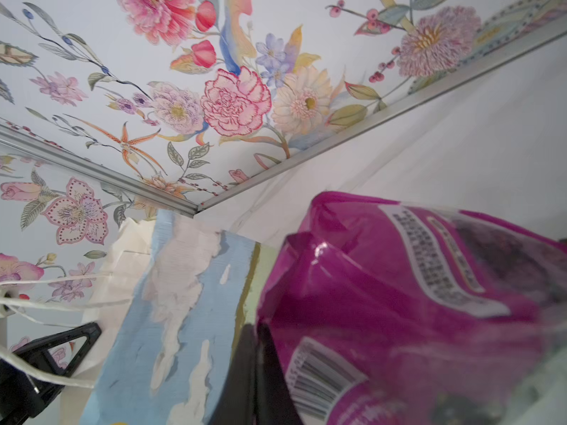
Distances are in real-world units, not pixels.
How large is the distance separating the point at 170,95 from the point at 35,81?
0.26 metres

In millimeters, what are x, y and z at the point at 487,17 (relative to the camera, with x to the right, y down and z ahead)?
(245, -224, 315)

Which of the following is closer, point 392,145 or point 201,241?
point 201,241

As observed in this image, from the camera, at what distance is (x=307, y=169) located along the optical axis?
1.561 ft

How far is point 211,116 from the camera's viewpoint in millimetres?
458

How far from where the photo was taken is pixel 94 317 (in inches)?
10.89

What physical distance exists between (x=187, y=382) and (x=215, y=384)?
0.04m

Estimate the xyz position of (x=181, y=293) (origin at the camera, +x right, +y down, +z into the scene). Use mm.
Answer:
(-91, 67, 203)

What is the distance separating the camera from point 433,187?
31.8 cm

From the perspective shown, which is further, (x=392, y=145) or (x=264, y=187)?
(x=264, y=187)

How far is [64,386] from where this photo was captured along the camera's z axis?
245mm

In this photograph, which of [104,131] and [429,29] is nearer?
[429,29]

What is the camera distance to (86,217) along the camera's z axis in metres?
0.58

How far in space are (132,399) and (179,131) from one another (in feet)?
1.49

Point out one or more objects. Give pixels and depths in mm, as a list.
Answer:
- bag (179, 312): 204 mm

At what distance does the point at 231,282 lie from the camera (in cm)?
24.6

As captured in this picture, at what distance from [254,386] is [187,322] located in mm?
173

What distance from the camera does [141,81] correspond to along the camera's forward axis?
15.22 inches
